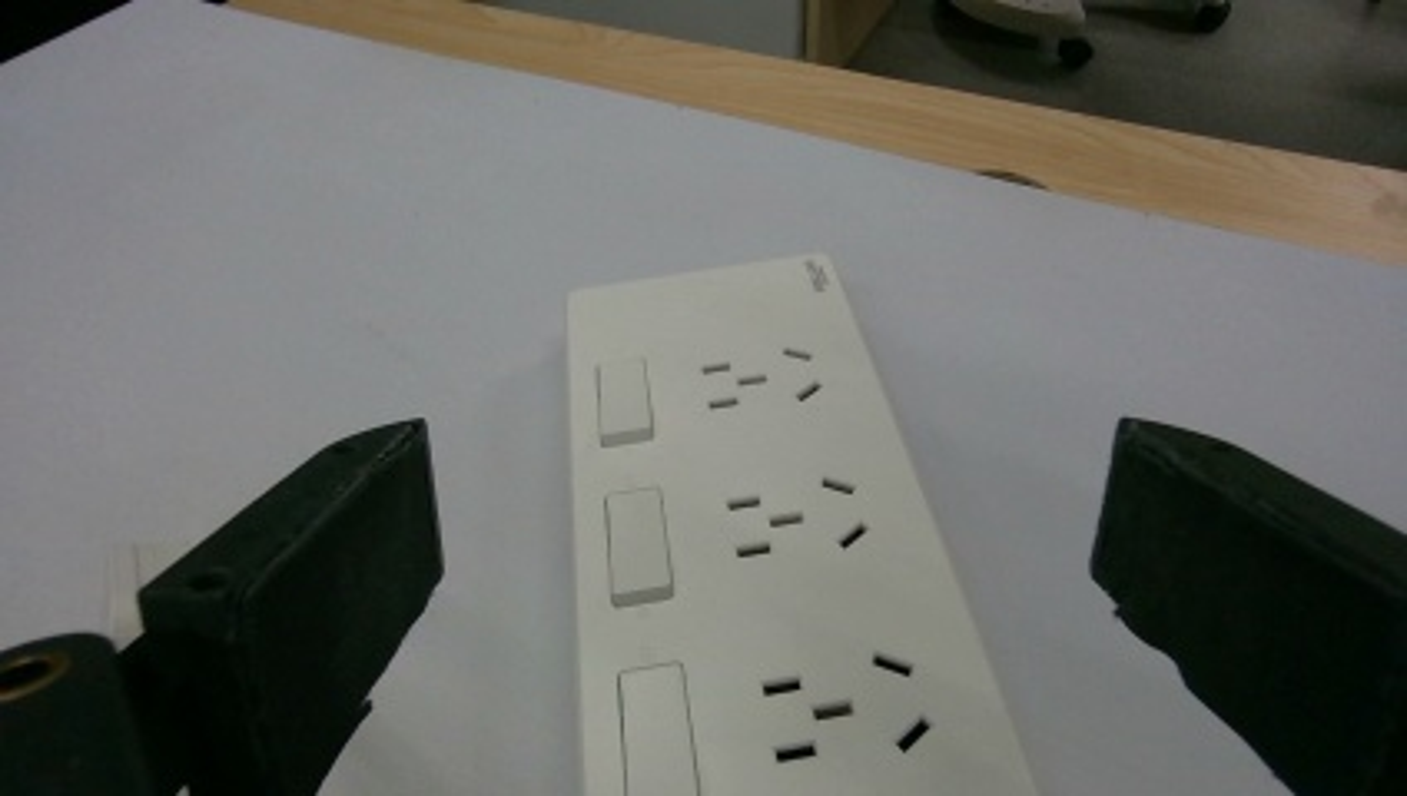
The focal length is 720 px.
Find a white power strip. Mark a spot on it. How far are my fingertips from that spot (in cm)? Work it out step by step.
Where the fingertips would meet: pixel (759, 439), depth: about 11.2 cm
White power strip: pixel (788, 678), depth: about 14.7 cm
Forward = object depth - fingertip depth = 14.7 - 11.2 = 3.5 cm
Right of the fingertips: about 0.9 cm
Down from the fingertips: about 5.1 cm
Straight-line distance = sqrt(forward^2 + right^2 + down^2) = sqrt(3.5^2 + 0.9^2 + 5.1^2) = 6.3 cm
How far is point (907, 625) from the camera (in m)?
0.152
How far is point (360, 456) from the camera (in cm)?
8.0
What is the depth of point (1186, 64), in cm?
146.5
